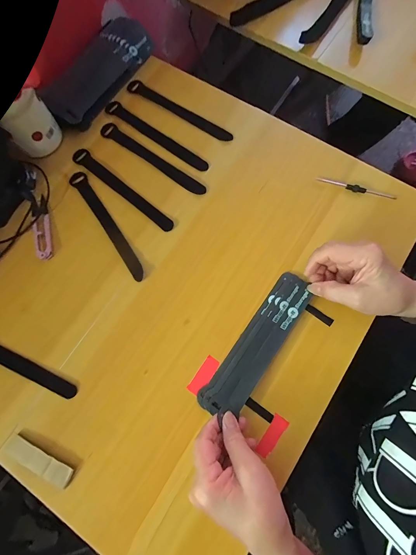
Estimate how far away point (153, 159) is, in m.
0.392
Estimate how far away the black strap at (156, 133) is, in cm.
40.3
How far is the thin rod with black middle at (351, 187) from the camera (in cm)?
37.0
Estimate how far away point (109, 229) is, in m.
0.370
